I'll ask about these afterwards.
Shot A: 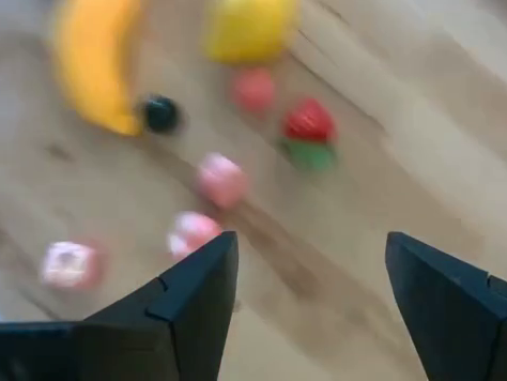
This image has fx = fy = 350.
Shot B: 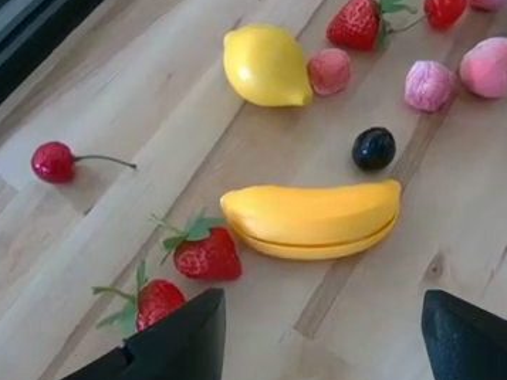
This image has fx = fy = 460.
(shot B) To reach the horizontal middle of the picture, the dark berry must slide left.
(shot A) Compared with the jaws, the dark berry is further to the left in the image.
